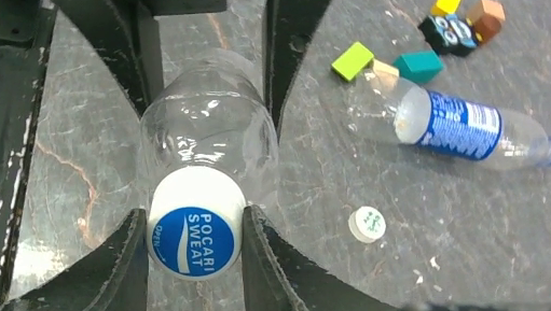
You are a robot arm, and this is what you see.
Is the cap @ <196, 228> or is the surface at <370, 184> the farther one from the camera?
The surface at <370, 184>

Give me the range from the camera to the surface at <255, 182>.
About 17.5 cm

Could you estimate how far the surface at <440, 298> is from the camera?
About 42.2 cm

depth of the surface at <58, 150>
About 34.6 cm

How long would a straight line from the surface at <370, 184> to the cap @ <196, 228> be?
About 35.2 cm

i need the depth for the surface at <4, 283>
About 28.8 cm

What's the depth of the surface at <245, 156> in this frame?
About 17.1 cm

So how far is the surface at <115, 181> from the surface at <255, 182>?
About 21.4 cm

